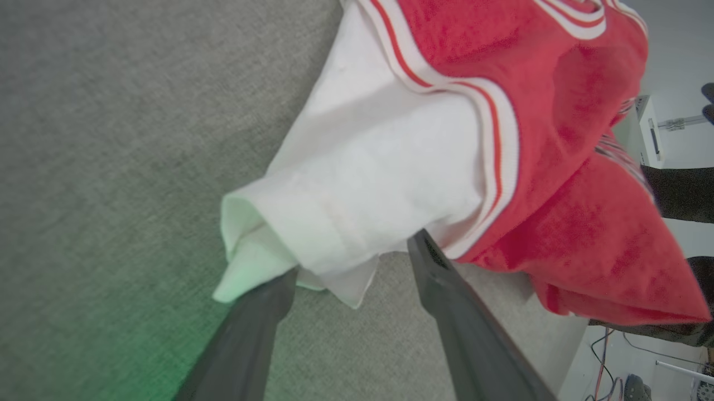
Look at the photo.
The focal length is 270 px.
Using depth, how far is the point at x=94, y=235 from the point at x=63, y=126? Use m. Answer: 0.037 m
From this vantage point, how far off is the point at x=63, y=126? Use m. Answer: 0.085 m
Estimate the distance from the camera to the point at x=164, y=155. Use m. Answer: 0.099 m
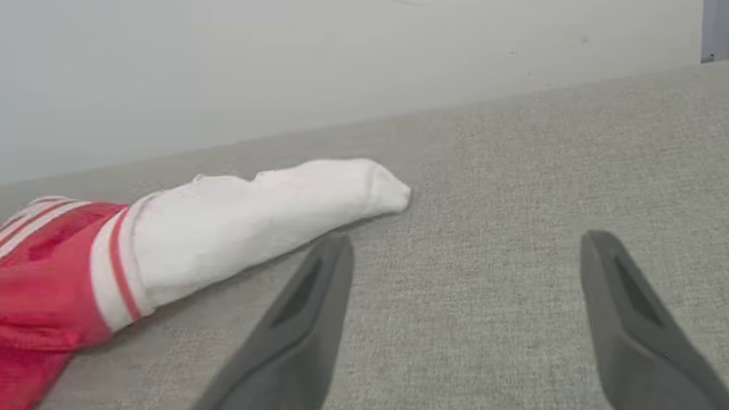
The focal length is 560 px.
Using depth, how far is the point at x=169, y=148 from the point at x=317, y=306? Use m. Answer: 0.551 m
From this vantage point, how far off is the point at x=317, y=306? Use m. Answer: 0.090 m
Estimate the distance from the camera to the point at x=548, y=171. Use m. Answer: 0.262 m
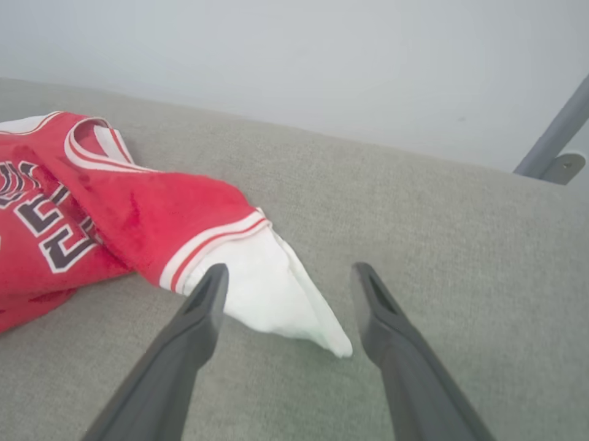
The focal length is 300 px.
Using depth, how far is the point at x=132, y=262 from the point at x=329, y=251? Use m. Answer: 0.142 m
From this vantage point, how far off is the point at x=132, y=262? Use m. Answer: 0.207 m
Estimate the distance from the camera to the point at x=329, y=251. Use m. Answer: 0.234 m
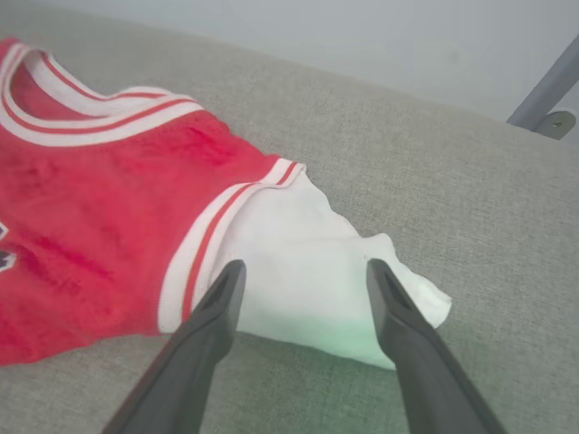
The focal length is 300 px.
Using depth, how far is the point at x=383, y=222 from the point at x=506, y=225? Use m. Answer: 0.081 m
From this vantage point, how far off is the point at x=75, y=256? Use m. Answer: 0.138 m
Estimate the distance from the camera to the point at x=506, y=225. Use m. Answer: 0.182 m
